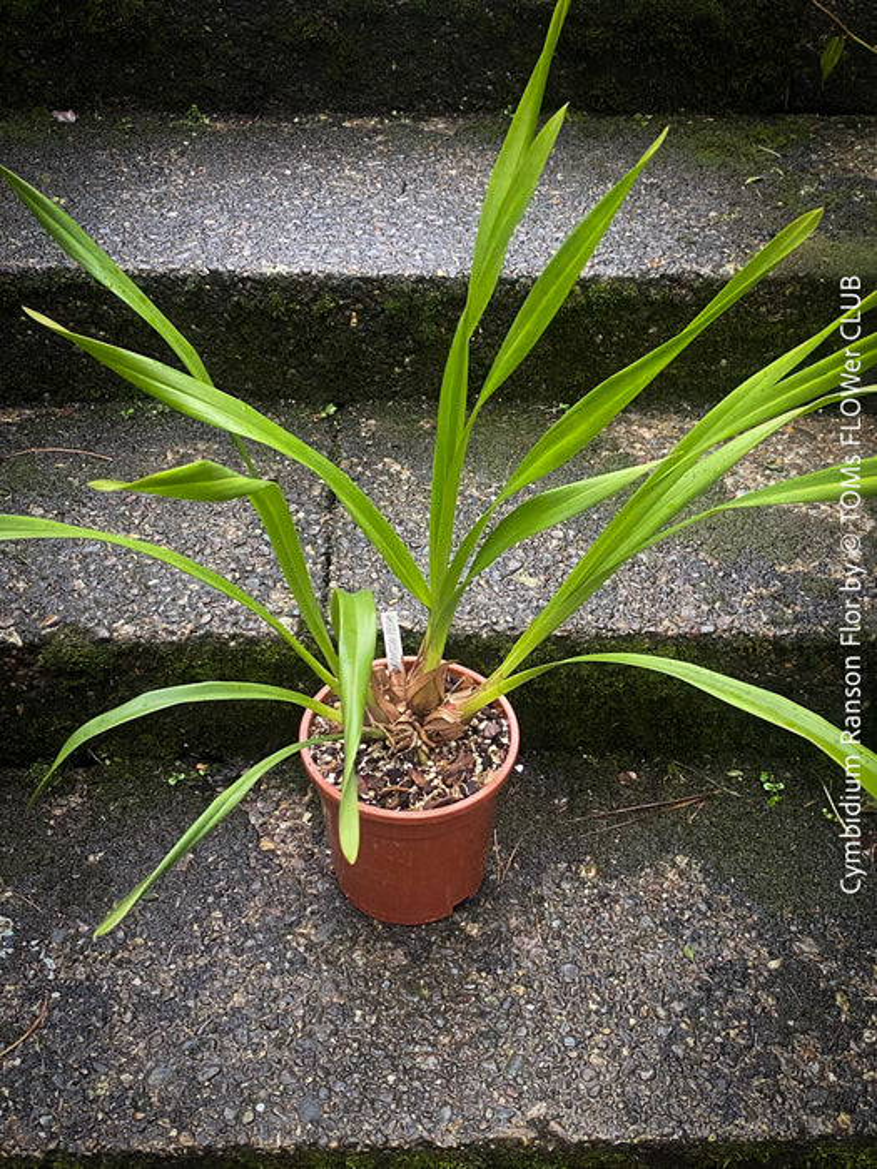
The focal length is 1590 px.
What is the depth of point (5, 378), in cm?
155.5
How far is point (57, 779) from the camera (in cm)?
142.8
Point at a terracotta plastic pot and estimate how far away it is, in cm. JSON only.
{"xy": [413, 842], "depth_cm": 122.9}
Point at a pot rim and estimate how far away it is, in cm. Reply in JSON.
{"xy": [418, 812], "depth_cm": 120.3}
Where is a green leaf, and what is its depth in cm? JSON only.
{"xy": [460, 354], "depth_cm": 107.8}
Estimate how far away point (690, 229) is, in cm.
157.4
